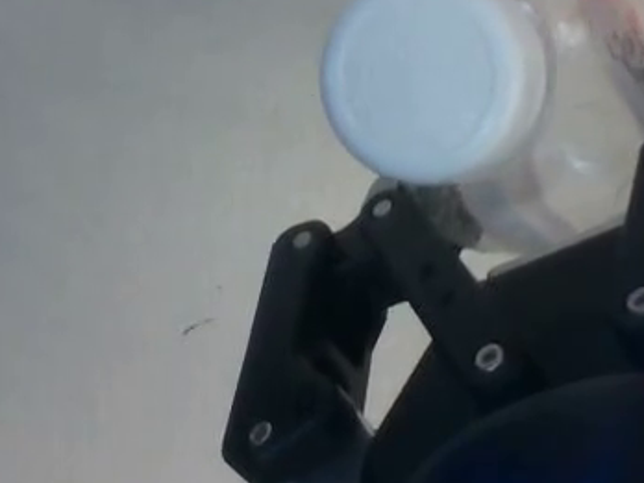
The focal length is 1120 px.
Taking 20 cm as the threshold, is pixel [298, 67] beyond it from the camera? True or false?
=> true
Checking: how far is pixel [56, 189] from my camera right now?
=> I'd estimate 45.5 cm.
How far is pixel [49, 211] from where the picture was taken?
=> Somewhere near 46.1 cm.
How far is pixel [276, 74] from me, looking through this camera?
=> Depth: 43.0 cm.
I'd like the distance from the camera to pixel [280, 86].
=> I'd say 43.3 cm.
Would pixel [108, 15] be more than 100 cm from the camera in this shot? True or false?
=> false
Guess how far pixel [110, 136] is from the lens.
=> I'd say 44.1 cm.
